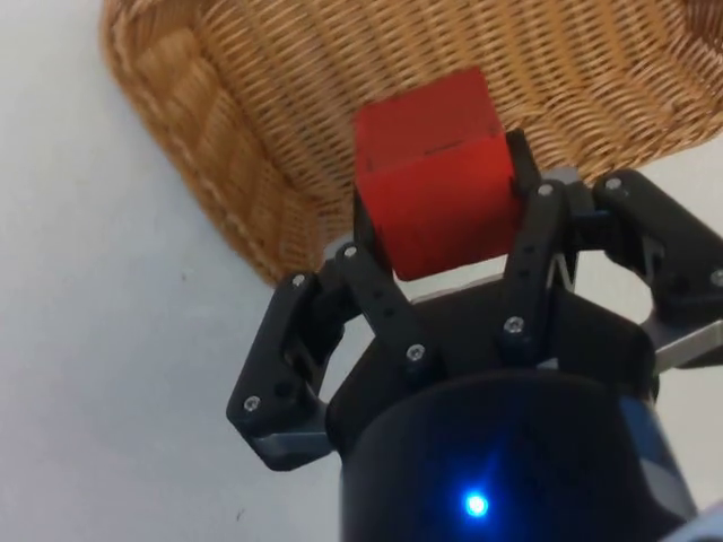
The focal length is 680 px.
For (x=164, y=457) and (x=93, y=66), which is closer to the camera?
(x=93, y=66)

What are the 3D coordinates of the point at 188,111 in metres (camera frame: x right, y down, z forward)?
(-0.086, -0.085, 0.339)

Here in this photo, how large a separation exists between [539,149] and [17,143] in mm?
293

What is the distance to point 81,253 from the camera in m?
0.44

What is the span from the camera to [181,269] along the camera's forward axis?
0.45 m

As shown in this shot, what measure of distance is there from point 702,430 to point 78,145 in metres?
0.53

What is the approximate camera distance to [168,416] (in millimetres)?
525

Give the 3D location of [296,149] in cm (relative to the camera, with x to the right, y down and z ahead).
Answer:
(-3.8, -7.6, 39.0)

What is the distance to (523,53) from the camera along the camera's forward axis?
0.37 m

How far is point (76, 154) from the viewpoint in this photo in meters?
0.40

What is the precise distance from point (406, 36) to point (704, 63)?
161 millimetres

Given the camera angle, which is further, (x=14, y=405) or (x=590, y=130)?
(x=14, y=405)

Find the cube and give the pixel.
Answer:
(435,171)

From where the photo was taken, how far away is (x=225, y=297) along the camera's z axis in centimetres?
46.6

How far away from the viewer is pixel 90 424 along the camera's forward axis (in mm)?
523

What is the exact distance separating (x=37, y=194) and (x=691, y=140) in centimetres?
37.0

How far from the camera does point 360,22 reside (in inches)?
13.93

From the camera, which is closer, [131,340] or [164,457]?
[131,340]
